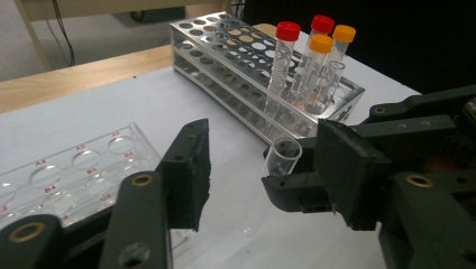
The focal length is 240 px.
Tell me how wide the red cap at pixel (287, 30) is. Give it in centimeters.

2.0 cm.

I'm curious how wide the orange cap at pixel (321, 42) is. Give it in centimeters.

1.9 cm.

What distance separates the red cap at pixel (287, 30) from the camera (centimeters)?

21.3 cm.

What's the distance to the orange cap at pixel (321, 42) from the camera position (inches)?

8.7 in.

